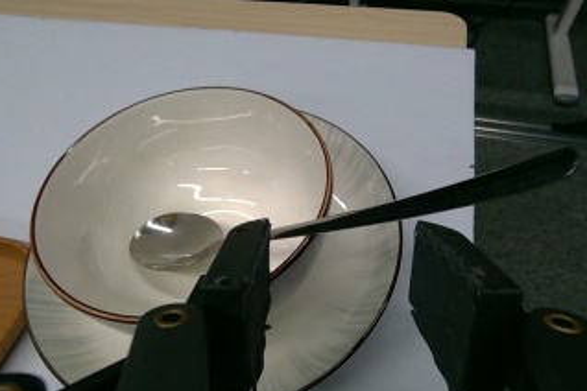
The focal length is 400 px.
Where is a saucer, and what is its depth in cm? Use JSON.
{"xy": [331, 292], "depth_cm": 19.6}
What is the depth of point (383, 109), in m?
0.28
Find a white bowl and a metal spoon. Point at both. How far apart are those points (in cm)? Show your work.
White bowl: at (209, 152), depth: about 20.2 cm
Metal spoon: at (179, 236), depth: about 19.9 cm
Difference across the image: about 4.5 cm
Depth difference = 20.2 - 19.9 = 0.3 cm
Total distance = sqrt(difference across the image^2 + depth difference^2) = sqrt(4.5^2 + 0.3^2) = 4.5 cm
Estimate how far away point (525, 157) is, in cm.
115.4
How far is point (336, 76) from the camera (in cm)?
31.0
